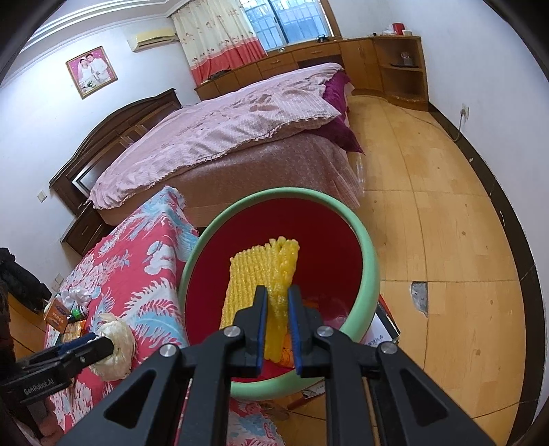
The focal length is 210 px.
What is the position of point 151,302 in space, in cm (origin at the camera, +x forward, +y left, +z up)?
(19.6, 13.6, -7.0)

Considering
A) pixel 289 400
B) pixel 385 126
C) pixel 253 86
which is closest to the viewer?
pixel 289 400

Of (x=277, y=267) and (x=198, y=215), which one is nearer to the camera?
(x=277, y=267)

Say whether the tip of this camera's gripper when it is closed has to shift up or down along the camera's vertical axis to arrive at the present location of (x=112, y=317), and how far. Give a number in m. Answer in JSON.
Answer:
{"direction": "down", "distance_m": 0.049}

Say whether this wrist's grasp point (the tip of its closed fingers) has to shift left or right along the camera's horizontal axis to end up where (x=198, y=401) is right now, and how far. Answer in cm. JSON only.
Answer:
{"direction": "left", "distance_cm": 2.2}

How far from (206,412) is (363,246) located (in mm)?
166

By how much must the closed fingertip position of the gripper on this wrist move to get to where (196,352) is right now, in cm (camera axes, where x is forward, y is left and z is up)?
(-6.1, 3.1, -0.7)

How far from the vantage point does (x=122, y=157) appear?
4.936 ft

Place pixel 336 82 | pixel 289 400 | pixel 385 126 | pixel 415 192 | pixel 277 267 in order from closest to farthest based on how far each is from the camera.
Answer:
pixel 277 267 < pixel 289 400 < pixel 415 192 < pixel 336 82 < pixel 385 126

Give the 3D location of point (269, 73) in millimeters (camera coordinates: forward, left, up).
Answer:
(2203, 73, 2220)

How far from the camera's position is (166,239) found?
271mm

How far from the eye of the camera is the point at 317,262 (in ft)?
1.089

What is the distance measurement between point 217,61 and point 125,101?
1515mm

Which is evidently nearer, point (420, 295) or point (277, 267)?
point (277, 267)

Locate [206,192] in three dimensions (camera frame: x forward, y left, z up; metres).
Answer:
(0.771, 0.266, 0.176)

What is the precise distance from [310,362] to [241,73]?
329.3 cm

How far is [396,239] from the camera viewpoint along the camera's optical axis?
0.739 metres

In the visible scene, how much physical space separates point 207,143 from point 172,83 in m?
2.734

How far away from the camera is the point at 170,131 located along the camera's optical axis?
1541mm

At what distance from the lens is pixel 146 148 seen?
1.436 m

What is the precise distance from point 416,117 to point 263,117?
166.2 cm

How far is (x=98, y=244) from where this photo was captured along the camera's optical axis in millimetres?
393

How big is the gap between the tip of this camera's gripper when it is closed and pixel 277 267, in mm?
19

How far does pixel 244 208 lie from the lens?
29.0 cm

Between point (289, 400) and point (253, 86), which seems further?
point (253, 86)

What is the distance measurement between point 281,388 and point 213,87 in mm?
3563

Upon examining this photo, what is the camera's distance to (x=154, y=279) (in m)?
0.219
